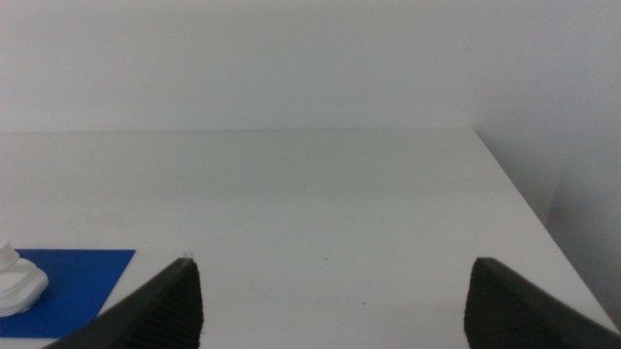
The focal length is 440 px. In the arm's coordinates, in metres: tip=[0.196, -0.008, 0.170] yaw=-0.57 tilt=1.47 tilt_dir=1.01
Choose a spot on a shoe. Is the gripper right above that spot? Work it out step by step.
Shoe: at (17, 285)
Where the gripper would land: below the image
Offset right in the image ≈ -0.229 m
Offset up in the image ≈ 0.165 m
Image right, in the arm's axes = (cos(yaw), sin(yaw)) = (cos(-0.57), sin(-0.57)) = (0.842, -0.540)
Image up, in the arm's axes = (-sin(yaw), cos(yaw)) = (0.540, 0.842)
Move = offset right × image right + offset up × image up = -0.229 × (0.842, -0.540) + 0.165 × (0.540, 0.842) = (-0.104, 0.263) m
Goal = tip + move = (0.196, -0.008) + (-0.104, 0.263) = (0.092, 0.255) m
Length of the move = √((-0.104)² + 0.263²) = 0.283 m
Lined up (within 0.02 m)? 0.283 ≥ 0.02, so no
